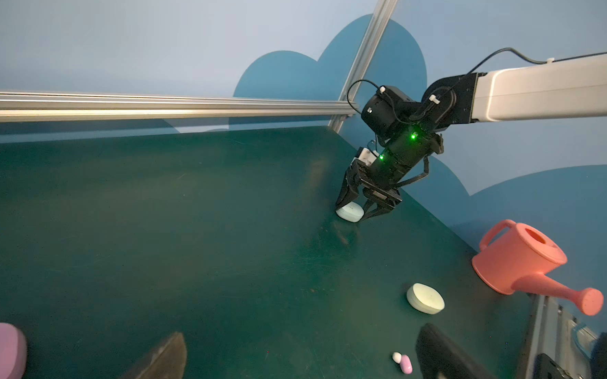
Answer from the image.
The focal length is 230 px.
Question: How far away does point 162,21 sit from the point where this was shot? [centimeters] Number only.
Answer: 39.1

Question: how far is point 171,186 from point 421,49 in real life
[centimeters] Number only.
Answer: 65.0

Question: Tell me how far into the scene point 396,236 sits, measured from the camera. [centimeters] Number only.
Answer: 50.9

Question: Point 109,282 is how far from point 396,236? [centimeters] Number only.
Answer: 50.0

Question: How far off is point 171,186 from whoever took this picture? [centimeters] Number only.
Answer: 38.9

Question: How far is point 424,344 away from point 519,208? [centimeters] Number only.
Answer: 62.2

